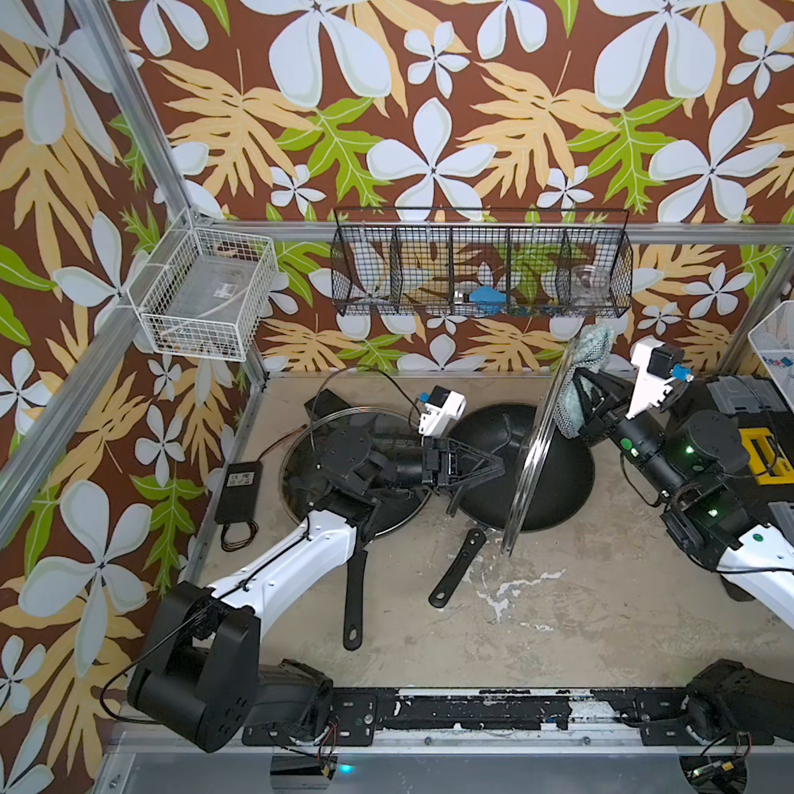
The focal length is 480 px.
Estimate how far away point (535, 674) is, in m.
0.804
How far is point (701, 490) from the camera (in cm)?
52.3
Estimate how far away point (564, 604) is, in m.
0.876
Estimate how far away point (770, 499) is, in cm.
80.2
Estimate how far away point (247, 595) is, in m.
0.460
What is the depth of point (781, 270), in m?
1.009
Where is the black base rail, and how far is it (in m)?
(660, 717), 0.757 m
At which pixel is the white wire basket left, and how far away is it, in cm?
(206, 294), 87.3 cm
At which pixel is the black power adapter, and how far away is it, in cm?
(240, 494), 100.0 cm
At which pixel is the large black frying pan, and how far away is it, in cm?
(362, 466), 58.0 cm
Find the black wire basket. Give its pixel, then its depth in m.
(456, 264), 0.993 m
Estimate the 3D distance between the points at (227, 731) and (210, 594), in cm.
12.2
